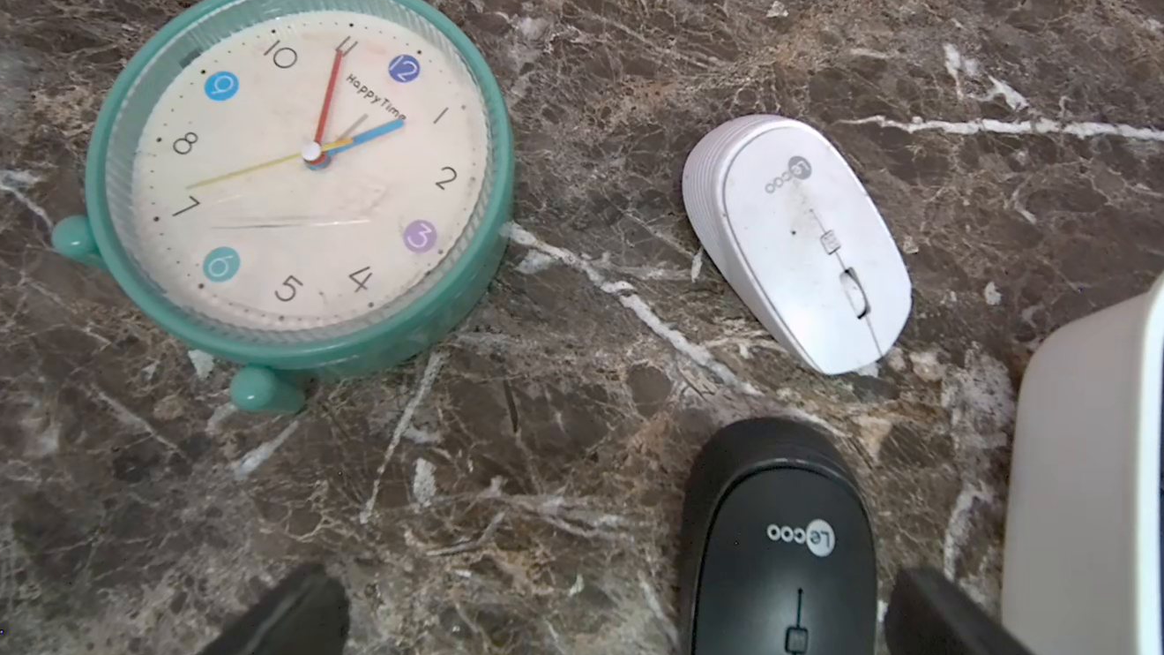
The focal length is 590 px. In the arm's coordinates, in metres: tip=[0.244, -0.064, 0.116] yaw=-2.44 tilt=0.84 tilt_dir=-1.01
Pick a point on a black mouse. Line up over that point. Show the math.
Black mouse: pixel (779, 550)
Where the gripper would land: (569, 545)
Error right in the picture ≈ 0.059 m
Error up in the picture ≈ 0.000 m
Picture right, in the arm's axes = (cos(yaw), sin(yaw)) = (cos(-2.44), sin(-2.44)) = (-0.764, -0.645)
Picture up, in the arm's axes = (-sin(yaw), cos(yaw)) = (0.645, -0.764)
Move = error right × picture right + error up × picture up = 0.059 × (-0.764, -0.645) + 0.000 × (0.645, -0.764) = (-0.045, -0.038) m
Goal = tip + move = (0.244, -0.064) + (-0.045, -0.038) = (0.199, -0.102) m
Length of the move = √((-0.045)² + (-0.038)²) = 0.059 m
Already lined up (within 0.02 m)? 0.059 ≥ 0.02, so no
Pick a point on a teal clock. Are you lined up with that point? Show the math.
Teal clock: pixel (296, 189)
Where the gripper would land: (569, 545)
Error right in the picture ≈ -0.089 m
Error up in the picture ≈ 0.099 m
Picture right, in the arm's axes = (cos(yaw), sin(yaw)) = (cos(-2.44), sin(-2.44)) = (-0.764, -0.645)
Picture up, in the arm's axes = (-sin(yaw), cos(yaw)) = (0.645, -0.764)
Move = error right × picture right + error up × picture up = -0.089 × (-0.764, -0.645) + 0.099 × (0.645, -0.764) = (0.132, -0.018) m
Goal = tip + move = (0.244, -0.064) + (0.132, -0.018) = (0.376, -0.082) m
Length of the move = √(0.132² + (-0.018)²) = 0.133 m
Lined up (within 0.02 m)? 0.133 ≥ 0.02, so no
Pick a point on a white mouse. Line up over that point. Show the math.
White mouse: pixel (790, 229)
Where the gripper would land: (569, 545)
Error right in the picture ≈ 0.072 m
Error up in the picture ≈ 0.093 m
Picture right, in the arm's axes = (cos(yaw), sin(yaw)) = (cos(-2.44), sin(-2.44)) = (-0.764, -0.645)
Picture up, in the arm's axes = (-sin(yaw), cos(yaw)) = (0.645, -0.764)
Move = error right × picture right + error up × picture up = 0.072 × (-0.764, -0.645) + 0.093 × (0.645, -0.764) = (0.005, -0.117) m
Goal = tip + move = (0.244, -0.064) + (0.005, -0.117) = (0.249, -0.181) m
Length of the move = √(0.005² + (-0.117)²) = 0.117 m
Already lined up (within 0.02 m)? 0.117 ≥ 0.02, so no
